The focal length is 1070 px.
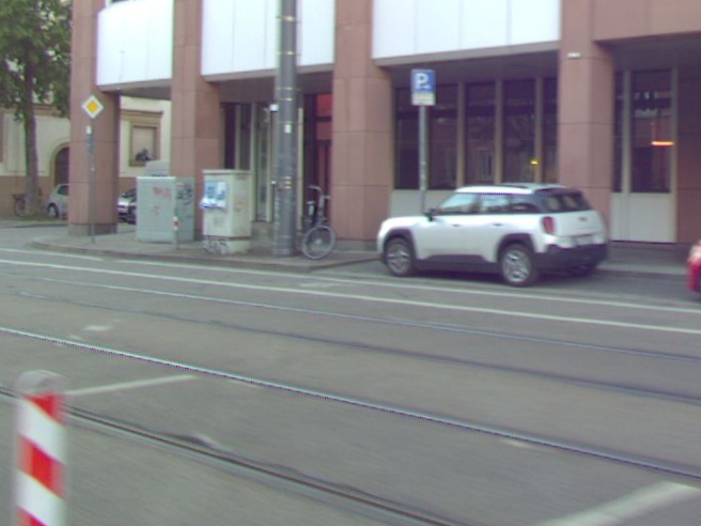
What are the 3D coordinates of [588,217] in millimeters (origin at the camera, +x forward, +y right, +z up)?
(16095, 3649, 653)

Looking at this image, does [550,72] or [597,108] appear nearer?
[597,108]

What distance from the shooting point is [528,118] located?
937 inches

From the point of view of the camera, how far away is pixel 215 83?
2596 cm

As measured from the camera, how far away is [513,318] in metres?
12.6

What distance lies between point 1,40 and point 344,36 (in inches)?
878

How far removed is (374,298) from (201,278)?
4.67 m

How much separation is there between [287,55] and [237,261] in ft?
13.4

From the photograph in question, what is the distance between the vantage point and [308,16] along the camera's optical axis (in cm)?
2314

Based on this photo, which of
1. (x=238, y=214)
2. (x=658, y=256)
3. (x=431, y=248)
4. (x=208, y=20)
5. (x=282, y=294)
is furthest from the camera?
(x=208, y=20)

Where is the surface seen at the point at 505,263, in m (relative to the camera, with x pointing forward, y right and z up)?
(16.11, 2.37, -0.02)

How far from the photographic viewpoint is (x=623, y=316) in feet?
42.2

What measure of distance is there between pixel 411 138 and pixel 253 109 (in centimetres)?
610

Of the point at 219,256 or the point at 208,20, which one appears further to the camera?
the point at 208,20

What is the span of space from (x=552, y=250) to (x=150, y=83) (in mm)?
15239

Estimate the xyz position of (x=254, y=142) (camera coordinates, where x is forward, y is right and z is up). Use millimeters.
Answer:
(33075, -2789, 3543)

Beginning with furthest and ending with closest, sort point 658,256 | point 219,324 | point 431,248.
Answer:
point 658,256, point 431,248, point 219,324

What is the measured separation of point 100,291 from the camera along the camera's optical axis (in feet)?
53.6

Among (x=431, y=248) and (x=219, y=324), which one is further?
(x=431, y=248)

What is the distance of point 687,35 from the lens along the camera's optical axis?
16.0 metres

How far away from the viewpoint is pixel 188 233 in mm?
25957

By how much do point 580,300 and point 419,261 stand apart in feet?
11.0

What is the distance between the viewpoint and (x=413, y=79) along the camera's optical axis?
23.5 meters
